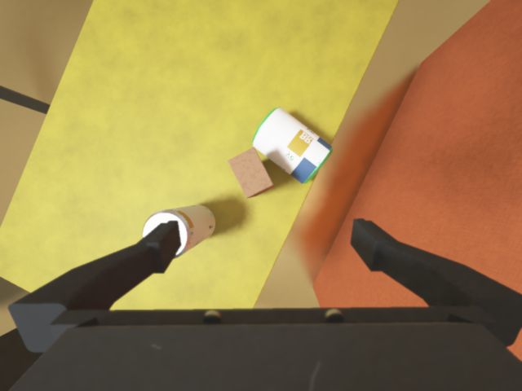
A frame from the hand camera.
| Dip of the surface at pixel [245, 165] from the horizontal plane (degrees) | 0 |
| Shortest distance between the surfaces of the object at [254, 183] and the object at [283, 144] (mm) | 8 |
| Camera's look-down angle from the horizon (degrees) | 86 |
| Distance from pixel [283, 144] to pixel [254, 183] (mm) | 86 |
